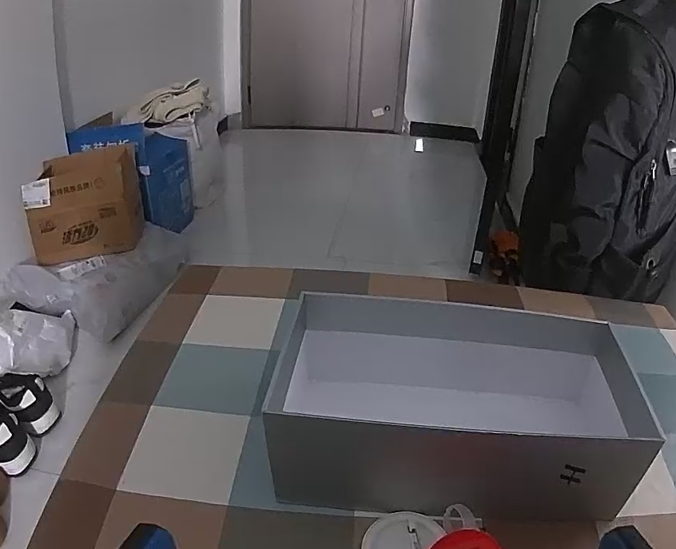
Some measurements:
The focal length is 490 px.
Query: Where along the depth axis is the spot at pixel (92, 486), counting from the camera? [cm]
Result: 22.5 centimetres
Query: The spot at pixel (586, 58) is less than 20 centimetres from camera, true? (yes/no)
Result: no
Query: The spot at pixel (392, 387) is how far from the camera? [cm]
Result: 29.5 centimetres
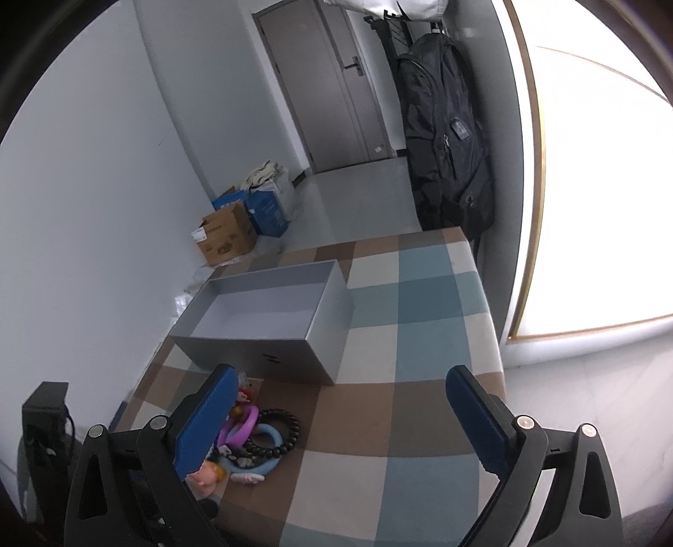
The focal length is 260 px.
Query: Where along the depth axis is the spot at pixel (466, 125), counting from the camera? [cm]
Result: 34.2 centimetres
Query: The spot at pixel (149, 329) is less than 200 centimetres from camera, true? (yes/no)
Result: yes
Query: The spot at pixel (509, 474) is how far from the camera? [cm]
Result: 4.4 centimetres
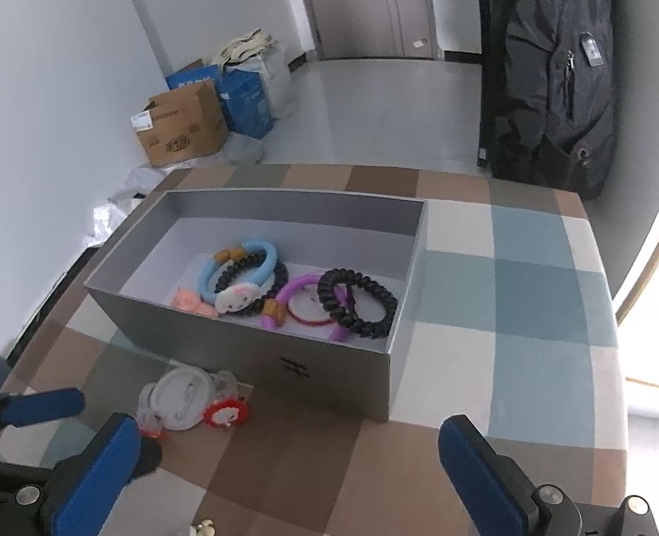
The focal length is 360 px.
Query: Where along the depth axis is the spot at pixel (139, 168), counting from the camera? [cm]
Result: 109.4 centimetres
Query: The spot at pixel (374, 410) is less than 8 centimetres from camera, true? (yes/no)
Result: no
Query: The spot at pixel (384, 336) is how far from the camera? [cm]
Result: 18.5 centimetres
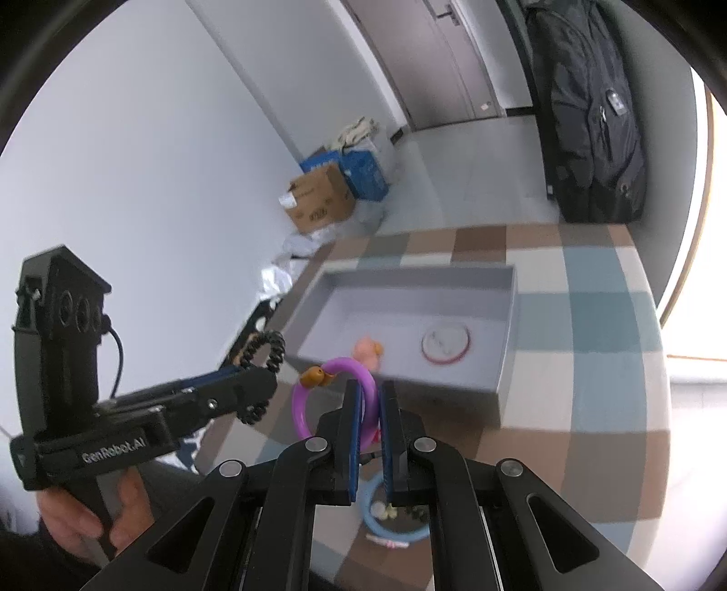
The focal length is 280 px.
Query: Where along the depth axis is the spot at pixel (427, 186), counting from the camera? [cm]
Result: 133.5 centimetres
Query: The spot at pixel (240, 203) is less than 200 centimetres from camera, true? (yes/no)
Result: yes
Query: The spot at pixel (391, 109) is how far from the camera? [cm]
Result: 199.0 centimetres
